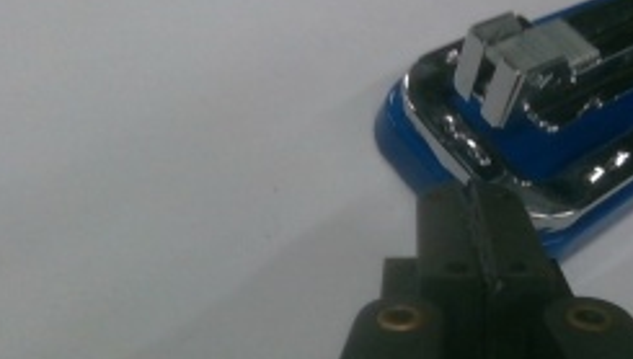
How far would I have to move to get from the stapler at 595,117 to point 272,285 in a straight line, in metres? 0.082 metres.
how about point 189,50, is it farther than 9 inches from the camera Nope.
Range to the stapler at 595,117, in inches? 4.8 inches.
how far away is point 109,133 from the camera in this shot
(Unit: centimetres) 14.2 centimetres.
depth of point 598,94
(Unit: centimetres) 11.3 centimetres.
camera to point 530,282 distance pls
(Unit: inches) 2.7 inches.
